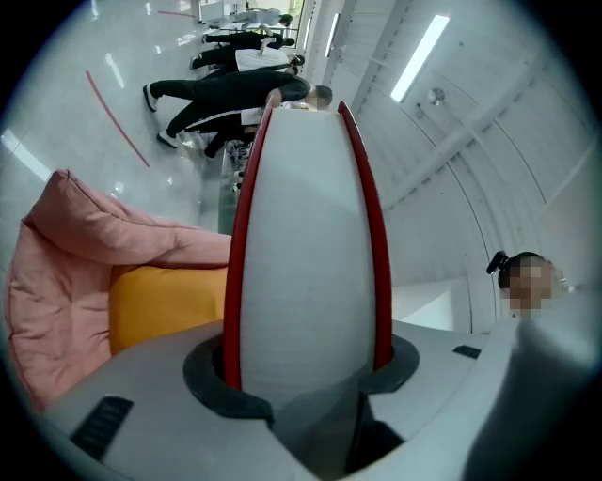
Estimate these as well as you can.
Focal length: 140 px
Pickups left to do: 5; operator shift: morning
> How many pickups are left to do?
There are 5 pickups left to do.
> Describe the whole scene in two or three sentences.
A wide, sideways view shows a large indoor space with a pale shiny floor, a white ceiling and bright strip lights. A light grey device with a tall, red-edged pale panel fills the middle, next to a soft pink seat with a yellow-orange cushioned part. Several people in dark and white clothes are in the background, and a person with a blurred-out face is at the right.
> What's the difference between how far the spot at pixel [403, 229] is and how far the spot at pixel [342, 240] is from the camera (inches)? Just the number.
70.1
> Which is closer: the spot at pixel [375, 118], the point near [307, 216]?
point near [307, 216]
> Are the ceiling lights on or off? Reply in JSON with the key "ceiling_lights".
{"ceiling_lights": "on"}
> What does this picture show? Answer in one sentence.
It shows a fisheye view past a grey device with red edges into a bright room with a pink and yellow seat and several people.
